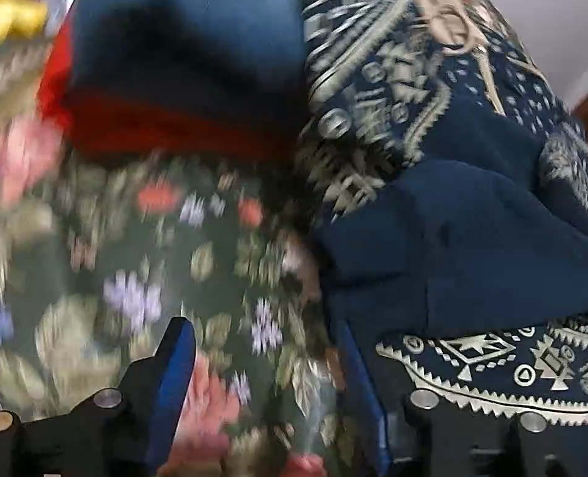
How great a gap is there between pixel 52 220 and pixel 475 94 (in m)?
0.364

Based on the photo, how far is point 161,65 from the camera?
154 mm

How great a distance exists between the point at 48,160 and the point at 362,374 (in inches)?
7.18

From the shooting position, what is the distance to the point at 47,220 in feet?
0.492

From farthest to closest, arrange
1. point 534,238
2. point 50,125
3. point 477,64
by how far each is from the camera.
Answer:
1. point 477,64
2. point 534,238
3. point 50,125

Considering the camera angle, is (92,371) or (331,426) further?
(331,426)

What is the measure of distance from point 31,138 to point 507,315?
279 millimetres

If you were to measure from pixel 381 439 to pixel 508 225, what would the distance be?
186mm

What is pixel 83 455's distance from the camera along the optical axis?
0.054m

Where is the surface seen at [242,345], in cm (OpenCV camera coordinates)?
(-2.5, 5.3, 18.0)

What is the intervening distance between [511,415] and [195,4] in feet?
0.773

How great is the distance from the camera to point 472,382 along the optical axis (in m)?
0.167

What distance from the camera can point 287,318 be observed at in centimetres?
20.8

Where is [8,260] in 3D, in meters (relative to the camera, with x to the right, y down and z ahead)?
(-0.125, 0.011, 0.131)

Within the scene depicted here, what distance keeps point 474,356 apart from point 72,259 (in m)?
0.204

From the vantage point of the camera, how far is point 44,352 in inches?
4.81

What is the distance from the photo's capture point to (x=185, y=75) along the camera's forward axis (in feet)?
0.537

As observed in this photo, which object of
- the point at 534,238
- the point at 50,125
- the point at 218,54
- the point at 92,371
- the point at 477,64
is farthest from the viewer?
the point at 477,64

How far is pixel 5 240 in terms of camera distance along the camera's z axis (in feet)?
0.441

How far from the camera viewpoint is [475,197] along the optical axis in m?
0.202

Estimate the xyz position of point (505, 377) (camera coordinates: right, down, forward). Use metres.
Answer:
(0.108, 0.070, 0.161)

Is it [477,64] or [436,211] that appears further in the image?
[477,64]

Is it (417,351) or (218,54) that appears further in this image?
(417,351)
